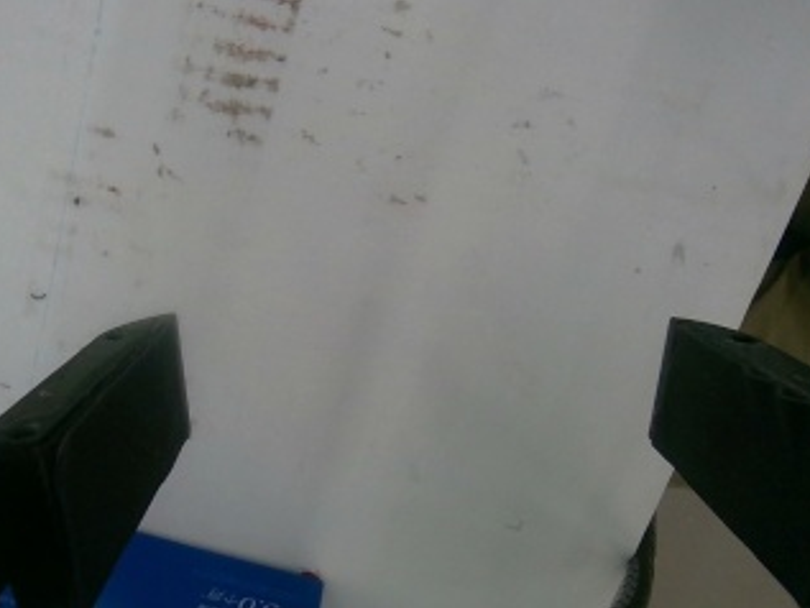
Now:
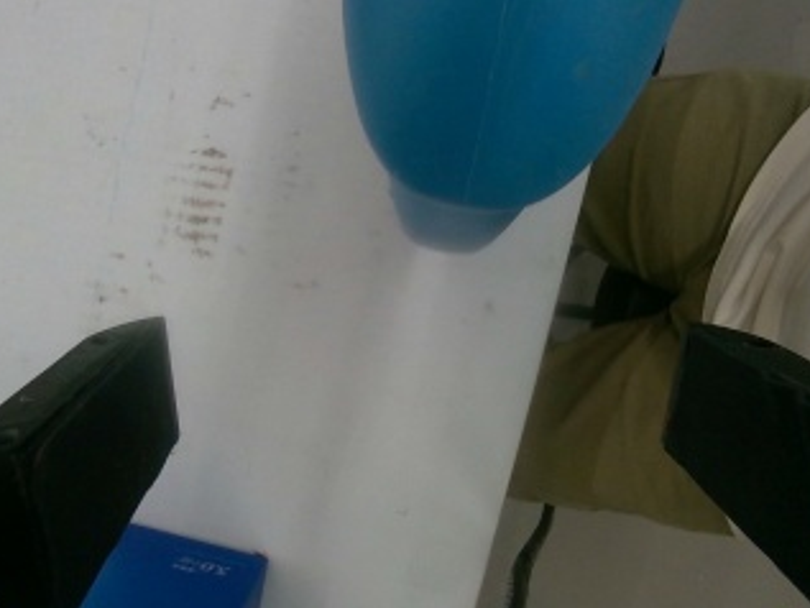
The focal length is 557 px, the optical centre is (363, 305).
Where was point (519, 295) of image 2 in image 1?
[725, 238]
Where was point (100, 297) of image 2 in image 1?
[76, 198]
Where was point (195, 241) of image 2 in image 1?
[233, 117]
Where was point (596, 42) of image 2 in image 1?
moved
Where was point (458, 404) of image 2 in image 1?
[613, 389]
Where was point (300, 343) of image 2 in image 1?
[391, 289]
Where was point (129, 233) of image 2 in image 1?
[122, 95]
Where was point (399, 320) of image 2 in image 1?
[545, 264]
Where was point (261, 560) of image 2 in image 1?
[315, 582]
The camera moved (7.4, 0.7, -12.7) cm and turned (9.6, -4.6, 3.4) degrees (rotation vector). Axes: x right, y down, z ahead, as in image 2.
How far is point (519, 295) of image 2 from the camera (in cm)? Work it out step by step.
Match in image 1: (725, 238)
Lens distortion: small
Corrected for the turn = (725, 238) rotated by (-9.6, 4.6, -3.4) degrees = (786, 307)
Disparity in x = 786 − 519 = 267 px
Pixels from centre = 786 − 363 = 423 px
Depth = (focal length × move right − pixels from centre × move ahead) ÷ disparity = (557 × 7.4 − 423 × (-12.7)) ÷ 267 = (4121.8 − (-5372.1)) ÷ 267 = 9493.9 ÷ 267 = 35.6 cm
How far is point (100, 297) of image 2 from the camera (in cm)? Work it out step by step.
Match in image 1: (76, 198)
Lens distortion: small
Corrected for the turn = (76, 198) rotated by (-9.6, 4.6, -3.4) degrees = (131, 310)
Disparity in x = 131 − 100 = 31 px
Pixels from centre = 131 − 363 = -232 px
Depth = (focal length × move right − pixels from centre × move ahead) ÷ disparity = (557 × 7.4 − (-232) × (-12.7)) ÷ 31 = (4121.8 − 2946.4) ÷ 31 = 1175.4 ÷ 31 = 37.9 cm
